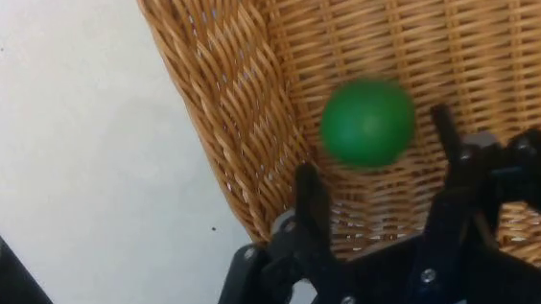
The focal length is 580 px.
<question>Looking at this photo, what's the depth of the ball at (367, 125)? [cm]</question>
<answer>The camera is 24.9 cm from the ball at (367, 125).</answer>
<question>Is the ball at (367, 125) more than 2 cm wide, edge to edge? Yes or no?</question>
<answer>yes</answer>
